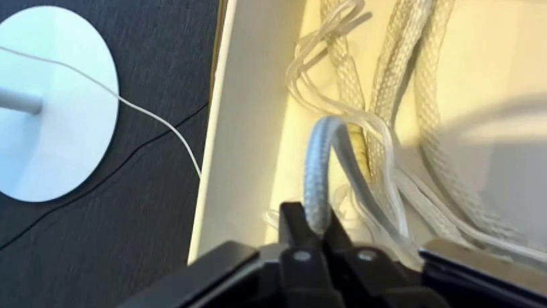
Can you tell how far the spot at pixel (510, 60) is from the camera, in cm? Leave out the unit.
43.5

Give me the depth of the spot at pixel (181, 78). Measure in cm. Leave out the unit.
128.9

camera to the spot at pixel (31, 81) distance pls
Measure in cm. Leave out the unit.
140.3

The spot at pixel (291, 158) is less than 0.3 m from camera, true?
No

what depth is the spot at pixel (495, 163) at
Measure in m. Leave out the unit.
0.433

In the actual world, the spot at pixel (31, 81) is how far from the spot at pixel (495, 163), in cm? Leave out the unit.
134.2

